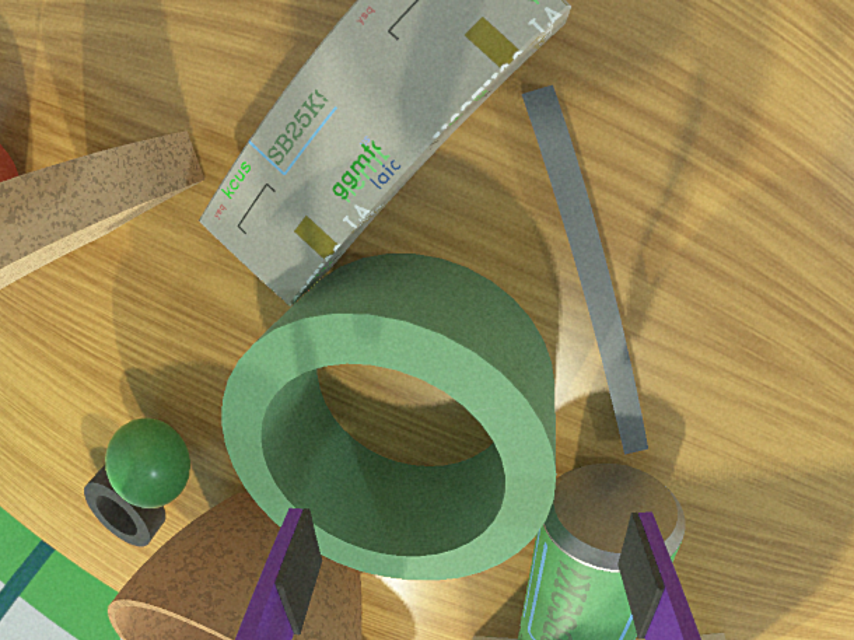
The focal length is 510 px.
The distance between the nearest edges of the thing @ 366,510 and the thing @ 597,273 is 17 mm.
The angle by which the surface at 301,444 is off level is 90 deg.
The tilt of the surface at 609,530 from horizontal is 90 deg.
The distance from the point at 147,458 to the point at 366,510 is 102 mm.
